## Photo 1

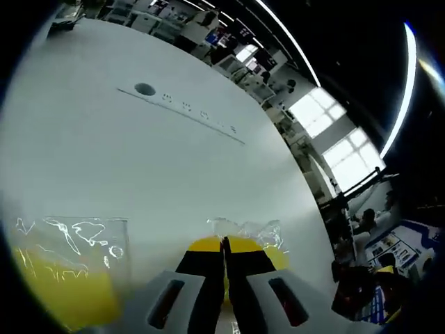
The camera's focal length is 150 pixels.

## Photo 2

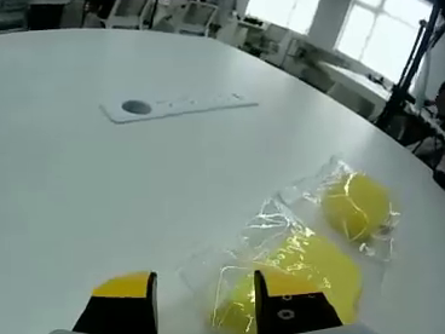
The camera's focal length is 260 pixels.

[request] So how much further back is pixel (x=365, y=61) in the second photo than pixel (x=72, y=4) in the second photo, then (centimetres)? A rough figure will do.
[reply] 199
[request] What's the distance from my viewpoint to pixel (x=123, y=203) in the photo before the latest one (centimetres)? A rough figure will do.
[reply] 11
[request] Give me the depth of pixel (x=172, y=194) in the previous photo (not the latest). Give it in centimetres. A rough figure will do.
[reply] 15
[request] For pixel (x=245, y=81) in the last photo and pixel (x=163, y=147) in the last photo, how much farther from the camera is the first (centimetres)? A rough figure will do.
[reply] 33
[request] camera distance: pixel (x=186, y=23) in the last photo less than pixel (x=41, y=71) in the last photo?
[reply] No.
